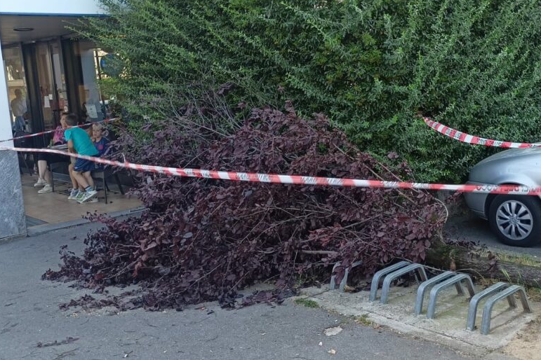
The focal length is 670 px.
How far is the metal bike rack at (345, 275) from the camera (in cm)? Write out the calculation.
Endpoints: (359, 261), (340, 290)
Real size ≈ 30.1 cm
Size in the image = √((359 − 340)² + (290 − 261)²) = 35 px
Distance = focal length × real size ÷ size in the image = 670 × 30.1 ÷ 35 = 576.2 cm
